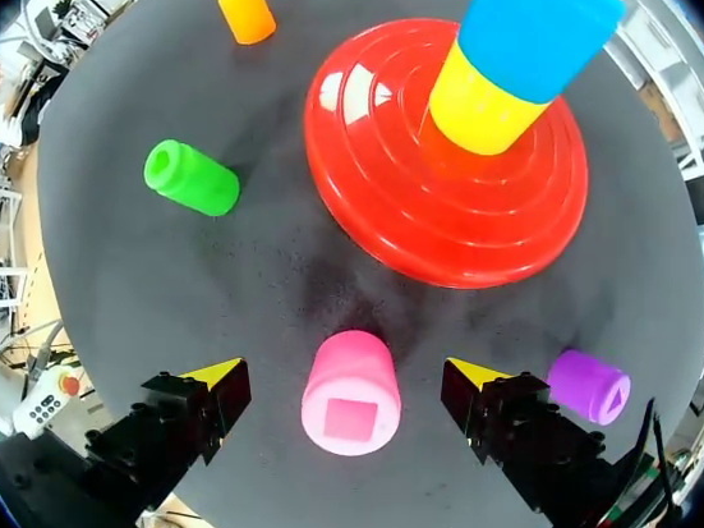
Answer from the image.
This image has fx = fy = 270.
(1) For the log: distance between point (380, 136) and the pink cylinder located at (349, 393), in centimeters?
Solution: The pink cylinder located at (349, 393) lies at a distance from point (380, 136) of about 10.3 centimeters.
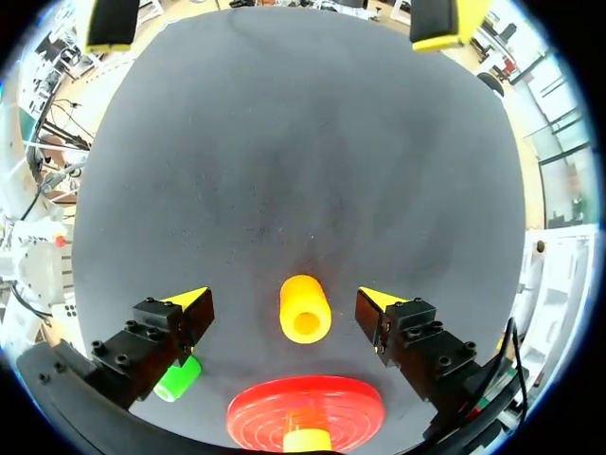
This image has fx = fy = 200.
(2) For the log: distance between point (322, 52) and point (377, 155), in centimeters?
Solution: Point (377, 155) lies at a distance from point (322, 52) of about 13.3 centimeters.
